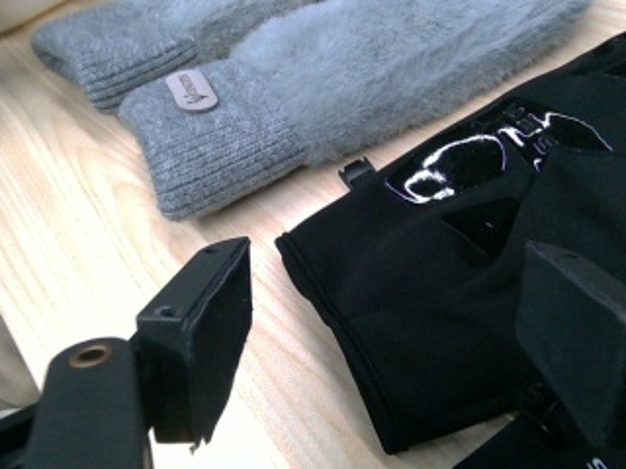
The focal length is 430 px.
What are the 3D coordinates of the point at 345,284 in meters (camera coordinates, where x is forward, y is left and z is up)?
(0.135, -0.010, -0.016)

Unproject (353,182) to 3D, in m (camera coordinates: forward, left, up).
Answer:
(0.176, -0.017, 0.022)

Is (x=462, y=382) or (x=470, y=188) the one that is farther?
(x=470, y=188)

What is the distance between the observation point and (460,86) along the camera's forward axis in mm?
181

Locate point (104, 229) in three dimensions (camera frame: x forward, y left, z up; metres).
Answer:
(0.199, 0.094, 0.002)

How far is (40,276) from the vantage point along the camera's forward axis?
0.192 m

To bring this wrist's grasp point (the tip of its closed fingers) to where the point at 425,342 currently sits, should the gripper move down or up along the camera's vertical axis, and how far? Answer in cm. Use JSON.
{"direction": "down", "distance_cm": 2.4}

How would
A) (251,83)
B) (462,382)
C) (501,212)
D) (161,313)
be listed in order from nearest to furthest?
(161,313) < (462,382) < (501,212) < (251,83)

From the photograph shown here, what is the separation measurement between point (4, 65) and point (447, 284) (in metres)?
0.346

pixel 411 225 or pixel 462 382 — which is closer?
pixel 462 382

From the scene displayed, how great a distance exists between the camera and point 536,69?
0.189 metres

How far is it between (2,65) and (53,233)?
18.9 cm

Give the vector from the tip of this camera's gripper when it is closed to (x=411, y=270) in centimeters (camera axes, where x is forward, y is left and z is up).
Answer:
(2.1, -1.5, -0.5)

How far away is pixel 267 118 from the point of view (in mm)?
173

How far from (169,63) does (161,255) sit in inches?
4.30

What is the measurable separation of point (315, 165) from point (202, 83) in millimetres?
62

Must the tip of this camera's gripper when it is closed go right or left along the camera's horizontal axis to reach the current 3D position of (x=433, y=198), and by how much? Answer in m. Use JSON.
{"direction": "right", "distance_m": 0.027}

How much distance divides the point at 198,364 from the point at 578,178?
13.4cm

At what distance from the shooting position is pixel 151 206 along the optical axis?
200 millimetres

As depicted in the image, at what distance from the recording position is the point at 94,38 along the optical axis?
0.230 m

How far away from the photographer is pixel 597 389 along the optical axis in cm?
6.5

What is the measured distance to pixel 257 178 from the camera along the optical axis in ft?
0.570

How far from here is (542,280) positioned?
0.267 feet

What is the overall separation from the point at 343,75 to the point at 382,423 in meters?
0.134

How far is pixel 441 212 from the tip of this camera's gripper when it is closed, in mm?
48

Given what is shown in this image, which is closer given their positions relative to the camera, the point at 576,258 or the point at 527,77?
the point at 576,258

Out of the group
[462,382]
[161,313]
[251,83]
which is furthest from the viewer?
[251,83]
